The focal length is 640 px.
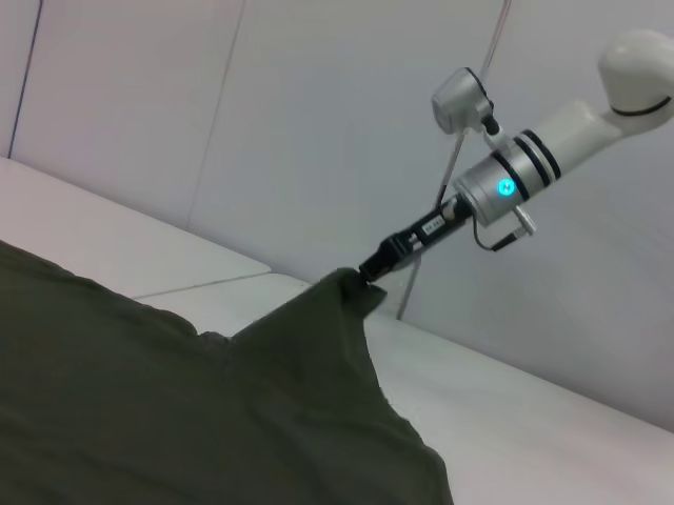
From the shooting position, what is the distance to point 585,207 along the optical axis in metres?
0.810

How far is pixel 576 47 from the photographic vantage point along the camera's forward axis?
793 millimetres

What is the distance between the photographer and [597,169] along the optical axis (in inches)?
31.50

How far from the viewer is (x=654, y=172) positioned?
2.557 feet

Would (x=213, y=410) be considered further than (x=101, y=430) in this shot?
Yes

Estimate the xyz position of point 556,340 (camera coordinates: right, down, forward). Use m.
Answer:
(0.294, 0.109, 0.839)

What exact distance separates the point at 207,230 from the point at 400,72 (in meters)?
0.386

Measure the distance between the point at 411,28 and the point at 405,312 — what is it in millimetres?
387

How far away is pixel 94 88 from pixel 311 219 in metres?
0.440

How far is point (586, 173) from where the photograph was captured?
805 mm

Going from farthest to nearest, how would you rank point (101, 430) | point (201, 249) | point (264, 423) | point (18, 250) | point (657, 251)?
1. point (201, 249)
2. point (657, 251)
3. point (18, 250)
4. point (264, 423)
5. point (101, 430)

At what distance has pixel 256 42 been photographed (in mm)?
952

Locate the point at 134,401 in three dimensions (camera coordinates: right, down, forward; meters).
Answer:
(-0.138, 0.103, 0.457)

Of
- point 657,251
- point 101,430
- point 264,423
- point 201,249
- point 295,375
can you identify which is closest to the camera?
point 101,430

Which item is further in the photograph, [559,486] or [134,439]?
[559,486]

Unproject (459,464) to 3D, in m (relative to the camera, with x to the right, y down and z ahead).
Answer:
(0.104, 0.167, 0.518)

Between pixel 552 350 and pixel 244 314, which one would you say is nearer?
pixel 244 314

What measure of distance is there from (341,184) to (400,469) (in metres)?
0.525

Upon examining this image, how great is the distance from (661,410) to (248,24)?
2.525 feet

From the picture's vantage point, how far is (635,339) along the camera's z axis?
0.807 m

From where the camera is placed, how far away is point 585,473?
1.886 ft

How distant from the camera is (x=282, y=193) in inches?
37.91

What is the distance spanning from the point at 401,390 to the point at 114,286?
1.038ft
